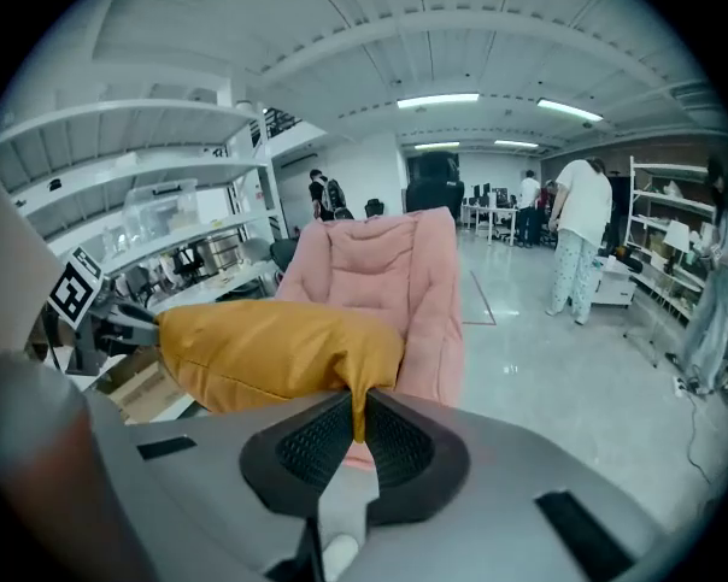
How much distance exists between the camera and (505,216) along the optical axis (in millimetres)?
3652

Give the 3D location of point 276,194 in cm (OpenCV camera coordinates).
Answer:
(-73.4, -82.1, 134.9)

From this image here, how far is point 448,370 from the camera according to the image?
318 mm

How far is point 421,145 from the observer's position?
13.306ft

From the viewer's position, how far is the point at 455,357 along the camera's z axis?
35.3 centimetres

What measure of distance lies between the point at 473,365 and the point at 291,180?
565.3 cm

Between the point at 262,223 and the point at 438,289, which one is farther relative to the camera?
the point at 262,223

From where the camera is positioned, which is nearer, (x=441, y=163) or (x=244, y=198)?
(x=441, y=163)

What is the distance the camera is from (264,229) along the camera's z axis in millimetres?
1693

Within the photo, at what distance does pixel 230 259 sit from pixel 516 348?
164.35 inches

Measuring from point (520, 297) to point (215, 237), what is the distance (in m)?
4.50

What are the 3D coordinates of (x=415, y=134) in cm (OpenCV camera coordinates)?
(137.2, -420.0, 391.9)

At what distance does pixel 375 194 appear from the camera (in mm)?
4386

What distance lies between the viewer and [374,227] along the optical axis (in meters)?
0.70

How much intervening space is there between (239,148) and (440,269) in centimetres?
211.1

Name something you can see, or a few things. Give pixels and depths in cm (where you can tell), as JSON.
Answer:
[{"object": "cushion", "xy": [270, 351]}, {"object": "seat", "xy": [392, 280], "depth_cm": 68.6}]

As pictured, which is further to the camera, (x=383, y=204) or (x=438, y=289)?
(x=383, y=204)

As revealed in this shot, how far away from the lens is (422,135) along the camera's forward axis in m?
3.90
